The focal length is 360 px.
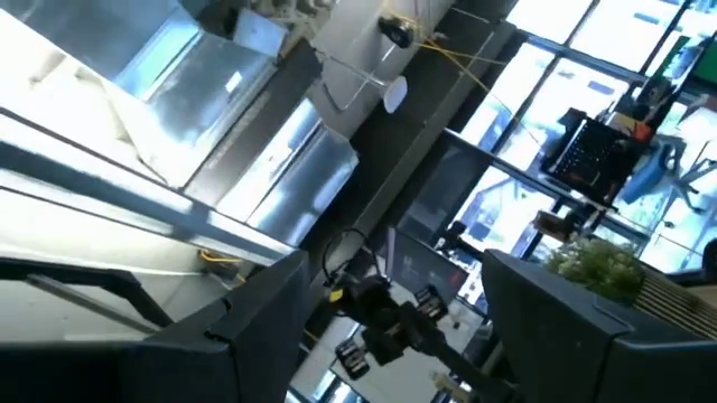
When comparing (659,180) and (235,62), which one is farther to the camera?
(659,180)

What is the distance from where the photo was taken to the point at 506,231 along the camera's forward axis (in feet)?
10.457

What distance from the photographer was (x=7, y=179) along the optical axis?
120.8cm

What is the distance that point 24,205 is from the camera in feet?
5.452

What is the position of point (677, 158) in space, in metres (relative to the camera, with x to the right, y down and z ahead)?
(2.564, -0.366, 2.960)

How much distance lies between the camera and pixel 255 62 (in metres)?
1.825

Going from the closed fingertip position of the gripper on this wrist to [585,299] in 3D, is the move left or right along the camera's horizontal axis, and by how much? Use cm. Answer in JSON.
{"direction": "right", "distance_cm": 3.4}

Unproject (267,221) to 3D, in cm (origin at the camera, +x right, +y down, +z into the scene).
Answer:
(-65.6, 12.2, 242.8)

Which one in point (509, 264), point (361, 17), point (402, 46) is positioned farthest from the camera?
point (402, 46)

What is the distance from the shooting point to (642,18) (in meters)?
3.211

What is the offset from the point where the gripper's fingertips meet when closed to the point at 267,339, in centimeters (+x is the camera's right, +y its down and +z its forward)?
(-3.0, 0.8, -3.9)

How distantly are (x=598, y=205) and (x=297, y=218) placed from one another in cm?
191.2

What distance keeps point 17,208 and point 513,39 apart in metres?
3.856

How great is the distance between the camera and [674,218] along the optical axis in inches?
114.83

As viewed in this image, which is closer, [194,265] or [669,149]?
[194,265]

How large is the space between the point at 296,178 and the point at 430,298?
1968mm

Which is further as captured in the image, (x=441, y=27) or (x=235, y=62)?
(x=441, y=27)

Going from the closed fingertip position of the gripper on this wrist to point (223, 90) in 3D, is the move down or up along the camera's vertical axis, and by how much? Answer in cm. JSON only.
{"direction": "up", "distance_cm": 57.4}

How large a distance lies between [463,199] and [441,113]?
796 mm

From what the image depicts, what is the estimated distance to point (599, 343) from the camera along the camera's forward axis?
61mm

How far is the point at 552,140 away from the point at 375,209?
1.437 meters

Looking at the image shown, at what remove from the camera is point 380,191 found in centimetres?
303.8

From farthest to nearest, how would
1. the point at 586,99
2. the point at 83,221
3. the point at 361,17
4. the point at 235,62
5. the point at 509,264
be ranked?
the point at 586,99 → the point at 361,17 → the point at 83,221 → the point at 235,62 → the point at 509,264

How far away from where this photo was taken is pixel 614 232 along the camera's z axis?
9.908ft

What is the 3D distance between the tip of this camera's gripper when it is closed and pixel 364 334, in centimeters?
46.6

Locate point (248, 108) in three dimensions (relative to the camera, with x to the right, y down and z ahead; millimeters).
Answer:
(-624, -505, 1931)

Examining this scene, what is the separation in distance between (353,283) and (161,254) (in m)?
2.229
